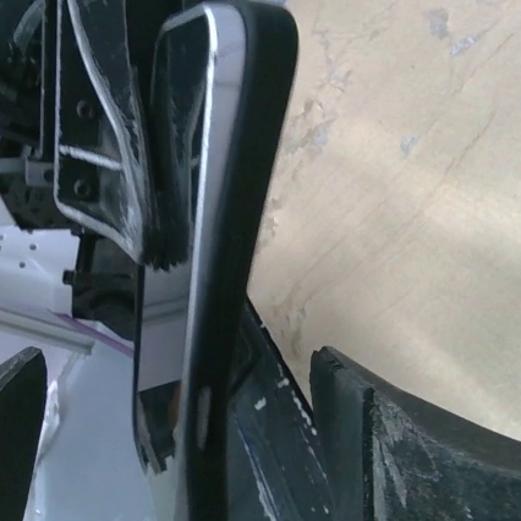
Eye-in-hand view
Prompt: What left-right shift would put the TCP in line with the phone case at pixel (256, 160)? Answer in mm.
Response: Right 17 mm.

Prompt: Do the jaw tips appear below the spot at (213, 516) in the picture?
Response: No.

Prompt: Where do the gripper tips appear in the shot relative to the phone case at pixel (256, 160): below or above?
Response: Below.

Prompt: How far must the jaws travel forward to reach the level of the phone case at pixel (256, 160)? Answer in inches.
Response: ~0.5 in.

